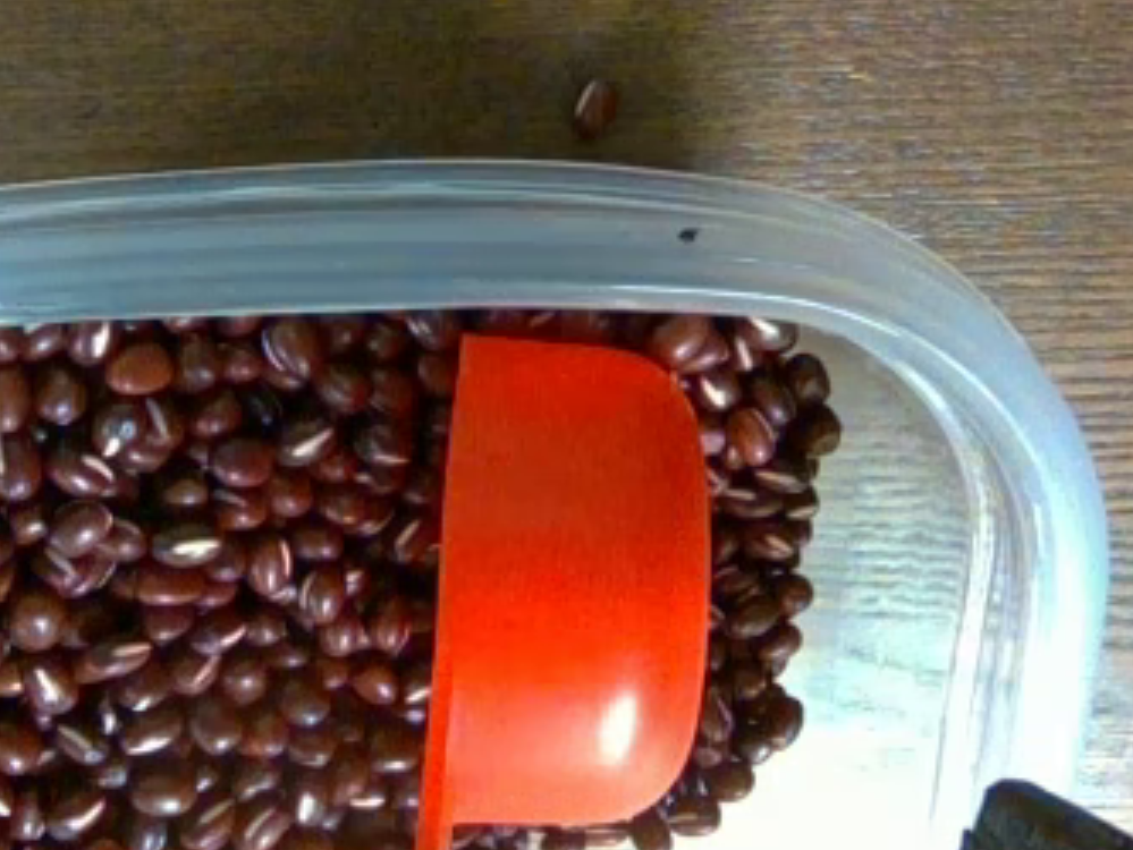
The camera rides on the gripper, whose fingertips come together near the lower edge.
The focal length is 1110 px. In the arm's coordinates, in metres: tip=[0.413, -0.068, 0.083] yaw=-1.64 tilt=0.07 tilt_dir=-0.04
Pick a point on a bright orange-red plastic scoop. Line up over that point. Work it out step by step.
Bright orange-red plastic scoop: at (576, 494)
Spot straight below the gripper: (443, 699)
Offset right in the picture ≈ 0.014 m
Offset up in the picture ≈ 0.019 m
Picture right, in the arm's axes = (cos(yaw), sin(yaw)) = (cos(-1.64), sin(-1.64)) = (-0.069, -0.998)
Picture up, in the arm's axes = (-sin(yaw), cos(yaw)) = (0.998, -0.069)
Move = offset right · picture right + offset up · picture up = 0.014 · (-0.069, -0.998) + 0.019 · (0.998, -0.069) = (0.018, -0.015) m
Target = tip + move = (0.413, -0.068) + (0.018, -0.015) = (0.431, -0.083) m
Distance to move = √(0.018² + (-0.015)²) = 0.023 m
Lined up to begin with (within 0.02 m)? 0.023 ≥ 0.02, so no
